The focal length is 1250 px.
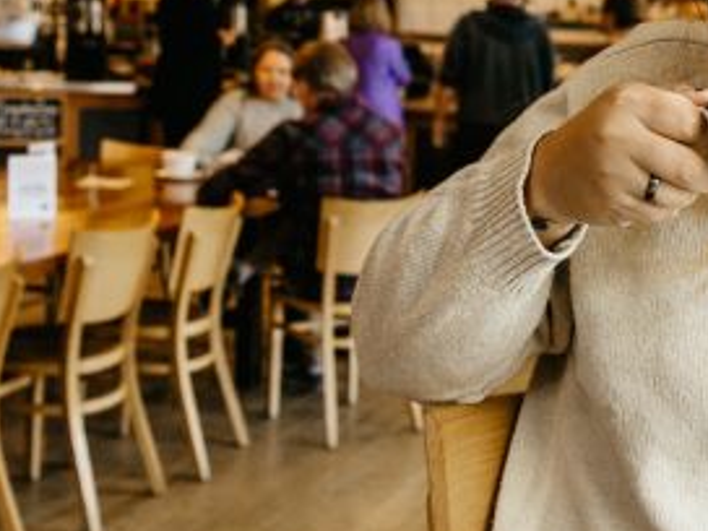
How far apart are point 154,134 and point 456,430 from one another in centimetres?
701

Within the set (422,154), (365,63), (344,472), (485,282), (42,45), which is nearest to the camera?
(485,282)

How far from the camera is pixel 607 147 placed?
2.95 ft

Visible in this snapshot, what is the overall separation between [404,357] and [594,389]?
169 millimetres

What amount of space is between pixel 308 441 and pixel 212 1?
142 inches

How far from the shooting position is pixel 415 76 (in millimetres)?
8784

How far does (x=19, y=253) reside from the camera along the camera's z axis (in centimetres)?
345

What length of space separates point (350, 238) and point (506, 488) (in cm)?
304

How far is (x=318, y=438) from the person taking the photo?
171 inches

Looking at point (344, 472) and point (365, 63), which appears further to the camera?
point (365, 63)

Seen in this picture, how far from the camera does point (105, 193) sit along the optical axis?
4.59 meters

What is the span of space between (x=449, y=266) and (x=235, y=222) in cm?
298

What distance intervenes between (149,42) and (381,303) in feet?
30.5

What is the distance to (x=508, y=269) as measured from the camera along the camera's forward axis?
102 centimetres

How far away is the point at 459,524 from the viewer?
117 centimetres

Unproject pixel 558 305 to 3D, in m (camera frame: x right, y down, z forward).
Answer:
(0.19, 0.04, 1.15)

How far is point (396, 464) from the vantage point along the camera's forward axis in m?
4.07

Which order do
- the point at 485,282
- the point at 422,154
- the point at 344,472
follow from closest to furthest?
the point at 485,282
the point at 344,472
the point at 422,154

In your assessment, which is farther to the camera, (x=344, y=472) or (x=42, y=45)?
(x=42, y=45)

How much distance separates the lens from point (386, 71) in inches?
264

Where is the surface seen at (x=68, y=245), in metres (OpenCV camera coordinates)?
(-0.75, -0.06, 3.54)

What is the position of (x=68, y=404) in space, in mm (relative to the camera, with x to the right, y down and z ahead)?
(-733, 360, 3527)

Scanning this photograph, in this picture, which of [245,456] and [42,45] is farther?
[42,45]
